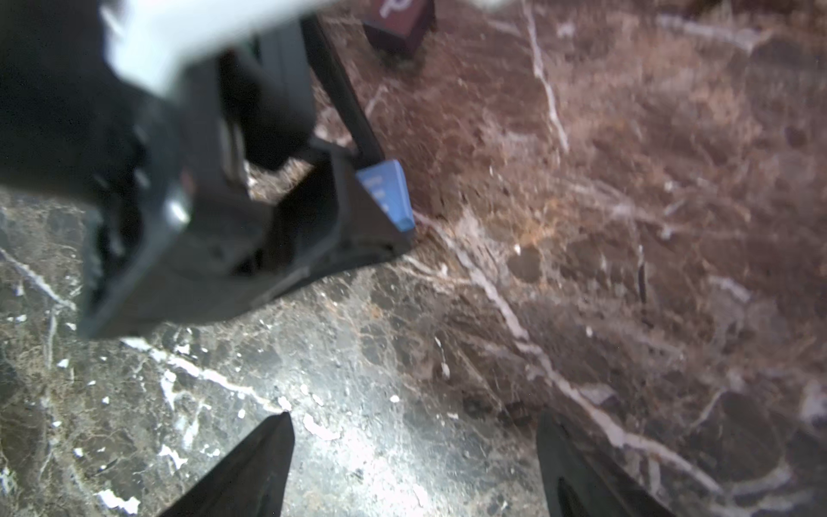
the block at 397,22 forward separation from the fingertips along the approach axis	13 centimetres.
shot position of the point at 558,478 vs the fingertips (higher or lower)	Lower.
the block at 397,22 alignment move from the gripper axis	Left: 1 centimetre, then up: 13 centimetres.
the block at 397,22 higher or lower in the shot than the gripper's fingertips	Higher.
